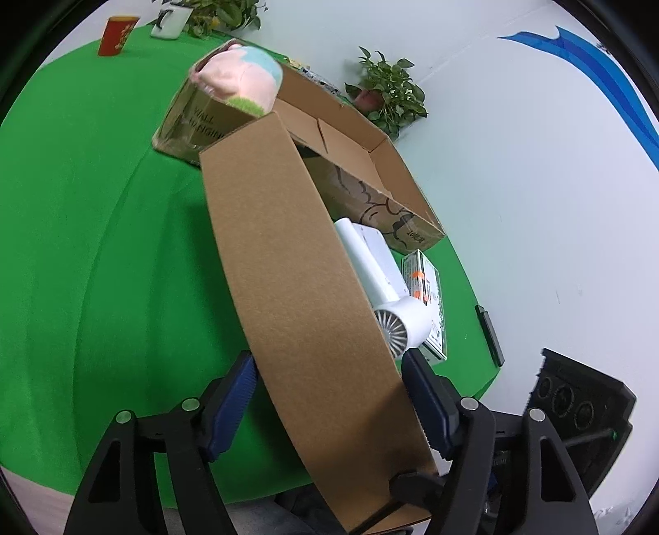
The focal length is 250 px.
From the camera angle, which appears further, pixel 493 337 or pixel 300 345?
pixel 493 337

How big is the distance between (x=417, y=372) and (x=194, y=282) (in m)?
0.17

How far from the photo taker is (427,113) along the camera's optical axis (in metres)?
0.92

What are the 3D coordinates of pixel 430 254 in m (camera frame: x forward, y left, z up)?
(0.587, -0.239, 0.074)

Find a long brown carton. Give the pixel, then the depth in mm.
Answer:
[297,288], 117 mm

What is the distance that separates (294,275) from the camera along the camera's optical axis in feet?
0.39

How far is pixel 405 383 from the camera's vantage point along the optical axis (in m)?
0.11

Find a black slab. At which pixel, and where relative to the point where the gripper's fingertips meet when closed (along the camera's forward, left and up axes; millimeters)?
(489, 333), offset (506, -468, -112)

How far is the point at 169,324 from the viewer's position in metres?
0.15

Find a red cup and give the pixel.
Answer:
[117, 35]

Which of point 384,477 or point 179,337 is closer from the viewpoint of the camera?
point 384,477

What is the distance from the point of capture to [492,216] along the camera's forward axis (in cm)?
74.1

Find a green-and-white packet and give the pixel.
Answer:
[428,296]

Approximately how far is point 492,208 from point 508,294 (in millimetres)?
308

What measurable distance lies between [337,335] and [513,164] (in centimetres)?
97.3

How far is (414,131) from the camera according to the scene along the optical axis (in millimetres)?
978

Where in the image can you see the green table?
[82, 246]

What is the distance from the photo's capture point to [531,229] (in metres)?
0.64

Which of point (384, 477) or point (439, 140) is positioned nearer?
point (384, 477)

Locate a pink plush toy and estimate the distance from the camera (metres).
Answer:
(239,82), 0.189 metres

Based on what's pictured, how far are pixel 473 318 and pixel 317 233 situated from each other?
663mm

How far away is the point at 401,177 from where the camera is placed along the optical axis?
1.815 ft

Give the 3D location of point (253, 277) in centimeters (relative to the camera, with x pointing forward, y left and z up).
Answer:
(12.0, 3.9, 0.3)
